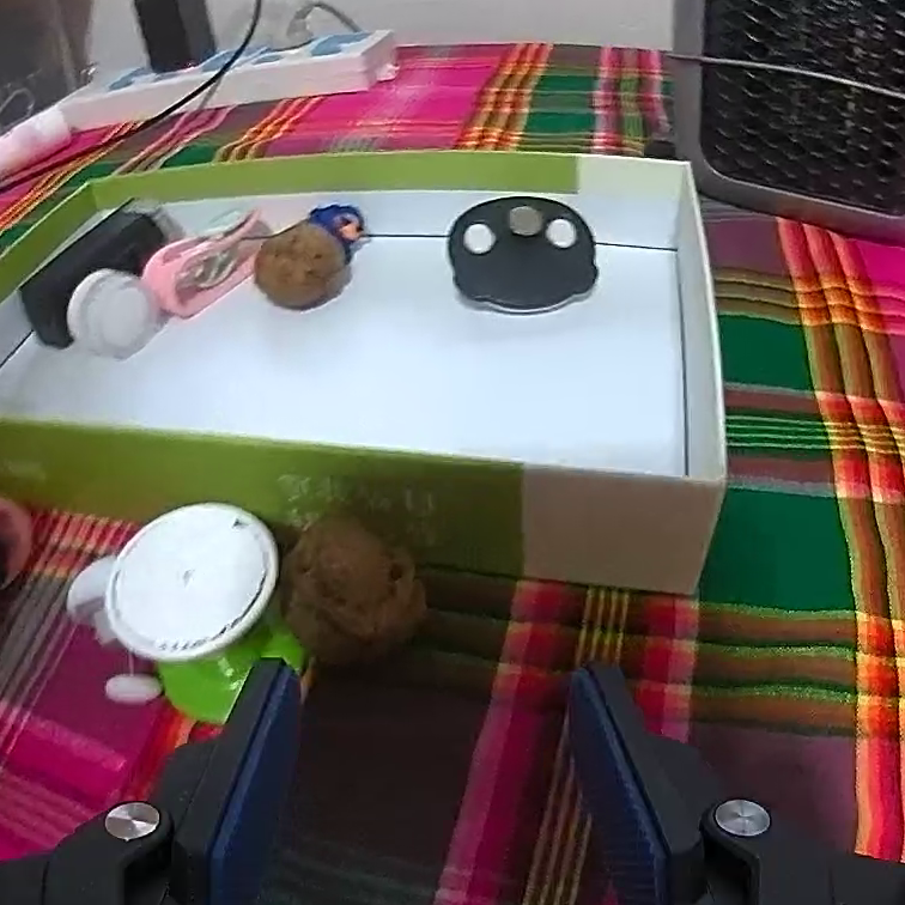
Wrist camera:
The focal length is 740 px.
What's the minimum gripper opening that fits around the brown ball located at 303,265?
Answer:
2.9 centimeters
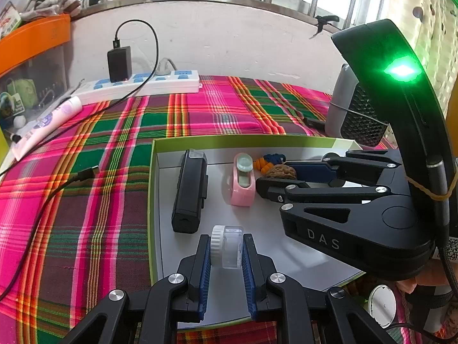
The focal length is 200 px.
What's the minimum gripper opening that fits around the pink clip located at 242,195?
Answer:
1.8 centimeters
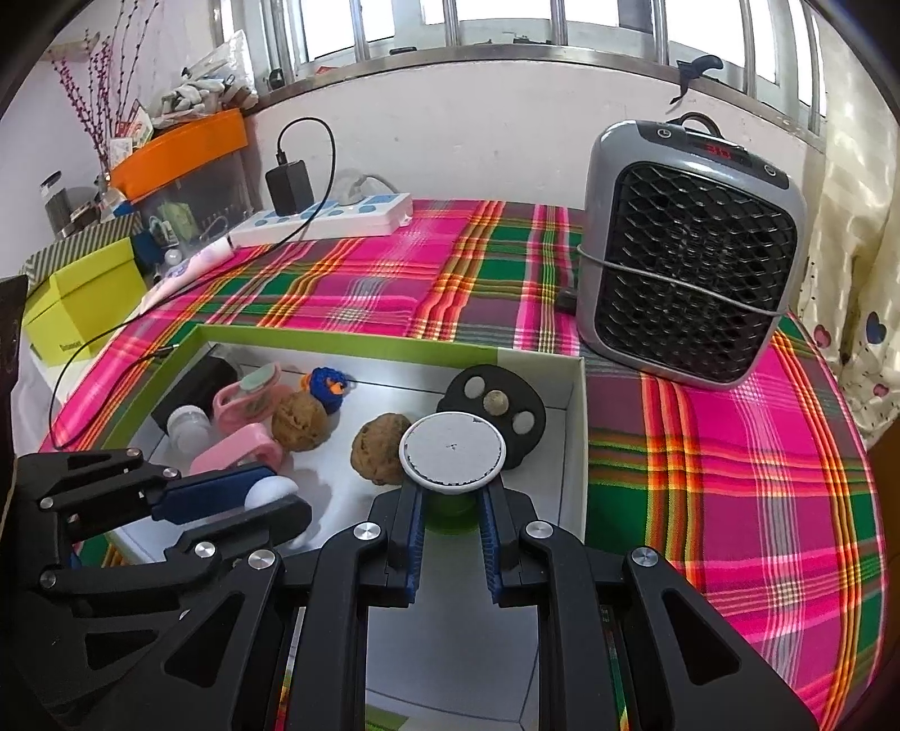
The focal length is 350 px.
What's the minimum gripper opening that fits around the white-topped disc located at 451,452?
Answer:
3.4 centimeters
